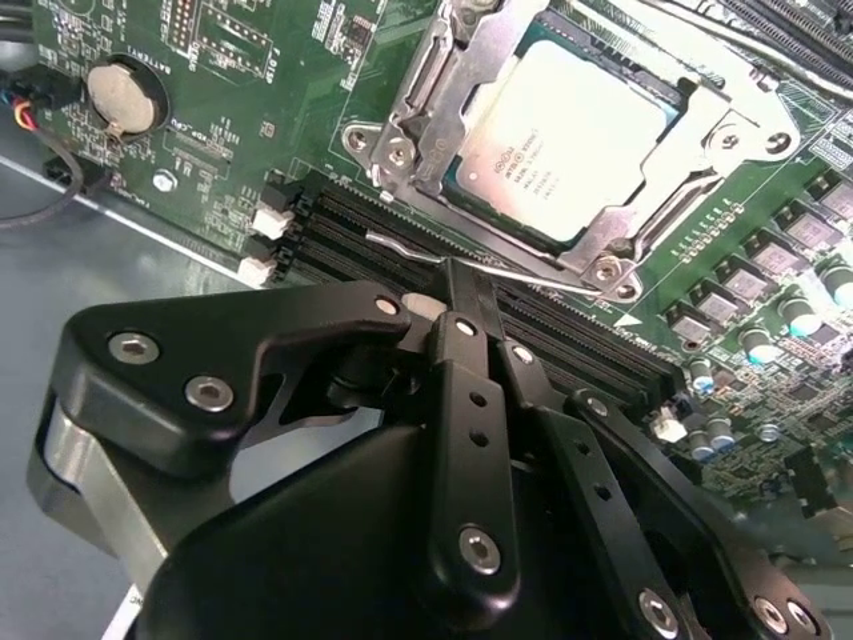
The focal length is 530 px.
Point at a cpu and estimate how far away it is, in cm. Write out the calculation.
Position in the image: (567, 134)
Endpoints: (521, 222), (601, 70)
Apparent size = sqrt((601 - 521)^2 + (222 - 70)^2) = 172 px
Real size ≈ 4.4 cm
Distance = focal length * real size / apparent size = 530 * 4.4 / 172 = 13.6 cm
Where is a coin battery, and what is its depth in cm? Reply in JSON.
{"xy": [117, 94], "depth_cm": 15.2}
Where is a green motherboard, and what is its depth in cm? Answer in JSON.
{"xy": [228, 55], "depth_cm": 14.5}
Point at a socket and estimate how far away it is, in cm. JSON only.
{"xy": [401, 120], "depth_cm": 14.3}
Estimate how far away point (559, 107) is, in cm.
13.0
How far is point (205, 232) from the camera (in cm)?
18.7
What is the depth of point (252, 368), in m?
0.079
